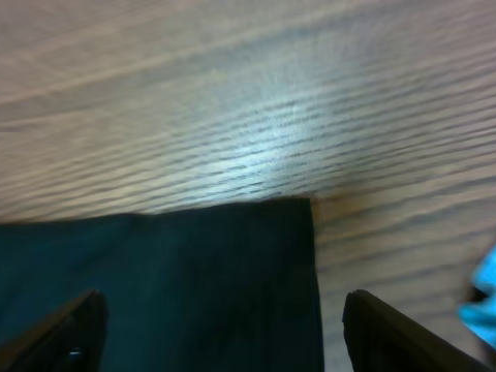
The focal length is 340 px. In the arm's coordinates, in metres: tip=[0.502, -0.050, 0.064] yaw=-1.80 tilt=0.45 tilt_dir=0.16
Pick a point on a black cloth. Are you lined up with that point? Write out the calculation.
Black cloth: pixel (203, 275)
Going straight down, the gripper lands at: (250, 255)
Gap right in the image ≈ -0.024 m
Gap up in the image ≈ -0.011 m
Image right, in the arm's axes = (cos(yaw), sin(yaw)) = (cos(-1.80), sin(-1.80)) = (-0.227, -0.974)
Image up, in the arm's axes = (-sin(yaw), cos(yaw)) = (0.974, -0.227)
Move = gap right * image right + gap up * image up = -0.024 * (-0.227, -0.974) + (-0.011) * (0.974, -0.227) = (-0.005, 0.026) m
Target = tip + move = (0.502, -0.050) + (-0.005, 0.026) = (0.497, -0.024) m
Length of the move = sqrt((-0.005)^2 + 0.026^2) = 0.026 m
Lined up (within 0.02 m)? 0.026 >= 0.02, so no
